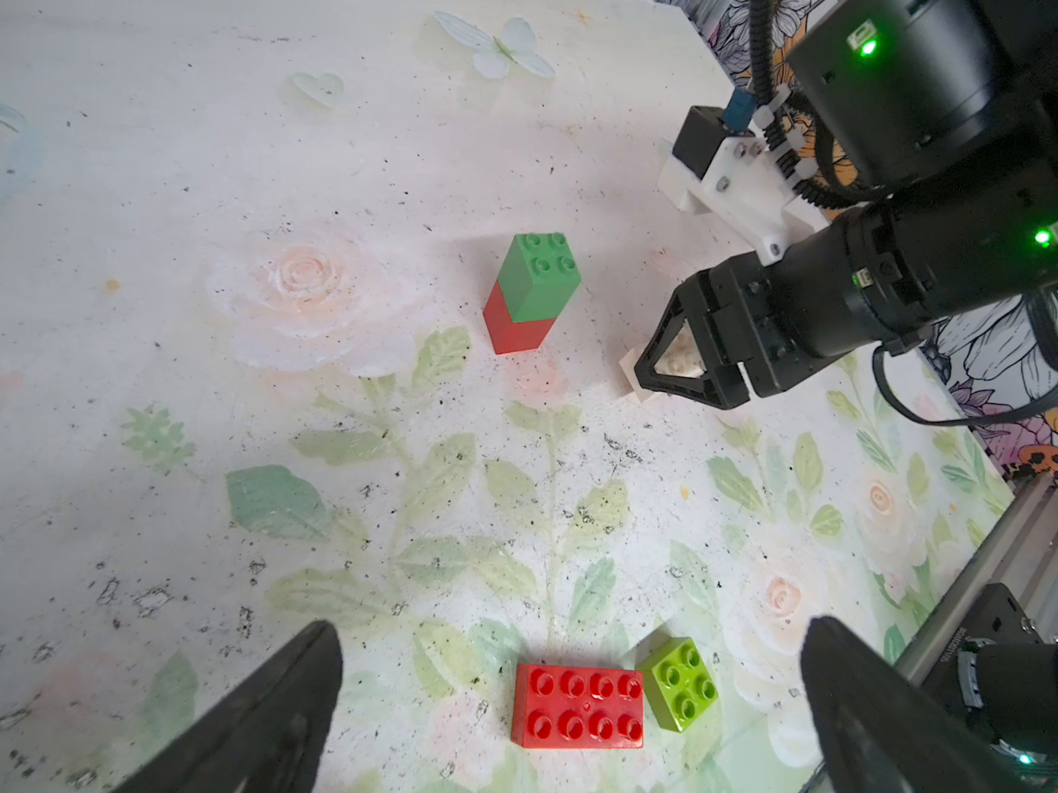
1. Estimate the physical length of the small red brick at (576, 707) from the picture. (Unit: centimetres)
6.6 cm
